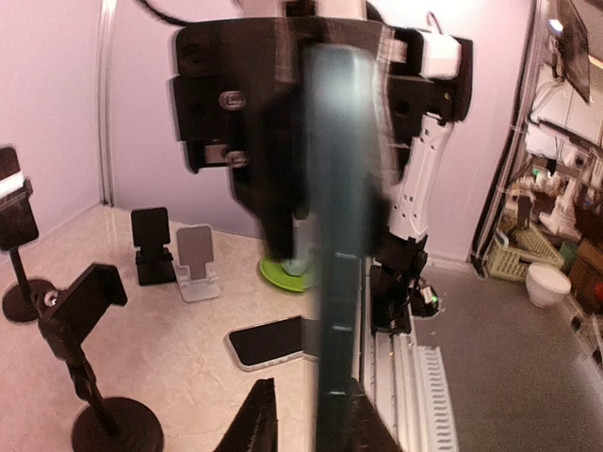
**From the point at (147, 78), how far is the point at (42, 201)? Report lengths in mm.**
Approximately 395 mm

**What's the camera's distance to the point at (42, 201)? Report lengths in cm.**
Approximately 61.2 cm

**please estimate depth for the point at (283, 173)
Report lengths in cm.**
Approximately 9.3 cm

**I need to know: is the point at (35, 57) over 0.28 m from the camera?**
Yes

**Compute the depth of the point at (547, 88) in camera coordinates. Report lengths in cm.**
Approximately 53.8 cm

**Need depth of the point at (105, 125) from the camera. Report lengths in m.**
Approximately 0.767 m

